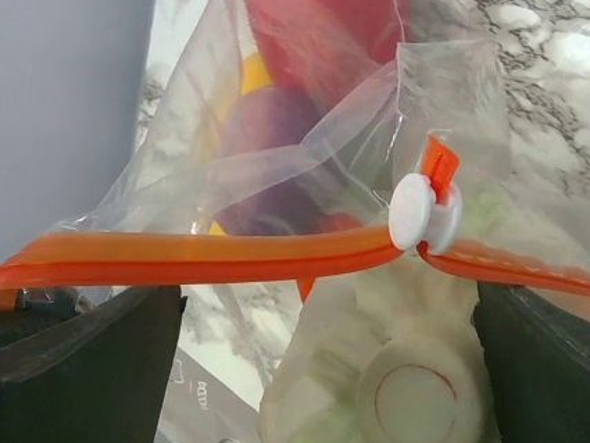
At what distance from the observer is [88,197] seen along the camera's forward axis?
1.787 feet

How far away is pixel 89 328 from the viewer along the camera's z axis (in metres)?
0.105

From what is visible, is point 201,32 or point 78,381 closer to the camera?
point 78,381

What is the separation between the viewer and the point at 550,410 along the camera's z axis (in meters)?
0.090

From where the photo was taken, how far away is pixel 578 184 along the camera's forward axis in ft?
0.736

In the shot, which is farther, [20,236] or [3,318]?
[20,236]

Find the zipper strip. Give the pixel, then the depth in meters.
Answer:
(246, 249), 0.111 meters

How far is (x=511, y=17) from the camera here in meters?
0.239

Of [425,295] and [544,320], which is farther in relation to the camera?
[425,295]

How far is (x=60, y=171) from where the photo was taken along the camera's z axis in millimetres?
517

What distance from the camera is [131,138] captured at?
1.792 feet

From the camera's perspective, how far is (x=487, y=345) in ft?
0.415

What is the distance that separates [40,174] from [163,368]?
42.3 centimetres

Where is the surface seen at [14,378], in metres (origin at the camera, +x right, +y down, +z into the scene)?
(-0.040, 0.022, 0.082)

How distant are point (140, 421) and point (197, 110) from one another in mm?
312

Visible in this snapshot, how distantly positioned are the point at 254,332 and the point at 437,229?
30.0cm

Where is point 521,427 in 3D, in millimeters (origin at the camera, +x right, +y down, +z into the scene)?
(45, 41, 105)

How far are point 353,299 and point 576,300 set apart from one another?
5.4 cm
